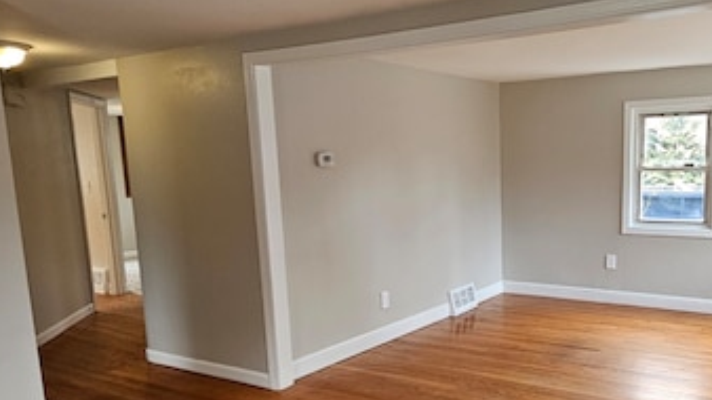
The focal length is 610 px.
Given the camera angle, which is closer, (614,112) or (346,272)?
(346,272)

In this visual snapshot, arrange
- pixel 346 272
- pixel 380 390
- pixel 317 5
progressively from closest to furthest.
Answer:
pixel 317 5 < pixel 380 390 < pixel 346 272

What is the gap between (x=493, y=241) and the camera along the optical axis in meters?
6.17

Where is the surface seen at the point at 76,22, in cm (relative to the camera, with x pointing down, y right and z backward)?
(-88, -136, -355)

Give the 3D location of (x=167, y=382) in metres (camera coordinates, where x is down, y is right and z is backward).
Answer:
(1.24, -1.23, -4.34)

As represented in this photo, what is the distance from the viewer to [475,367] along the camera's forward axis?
4.05m

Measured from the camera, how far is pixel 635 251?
5.33 meters

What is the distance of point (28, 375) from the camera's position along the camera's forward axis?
3.18m

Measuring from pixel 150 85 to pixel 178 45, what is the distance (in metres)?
0.42

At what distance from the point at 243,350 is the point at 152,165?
1420 millimetres

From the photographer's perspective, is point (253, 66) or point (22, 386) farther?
point (253, 66)

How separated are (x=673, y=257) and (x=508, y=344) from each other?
6.29 ft

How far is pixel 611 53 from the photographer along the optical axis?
4.29m

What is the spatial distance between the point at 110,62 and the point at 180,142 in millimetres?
963

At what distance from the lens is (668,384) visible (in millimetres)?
3385

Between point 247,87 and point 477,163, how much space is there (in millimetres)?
2693

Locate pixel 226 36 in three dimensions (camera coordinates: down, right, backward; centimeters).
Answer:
(-95, -72, -395)

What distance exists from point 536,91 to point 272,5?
11.6 feet

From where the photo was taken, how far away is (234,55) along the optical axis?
3968mm

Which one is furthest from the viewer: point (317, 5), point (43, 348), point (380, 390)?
point (43, 348)

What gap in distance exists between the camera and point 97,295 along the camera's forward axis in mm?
7460

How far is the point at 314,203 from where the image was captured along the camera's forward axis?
4316mm

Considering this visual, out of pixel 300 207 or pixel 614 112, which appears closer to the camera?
pixel 300 207
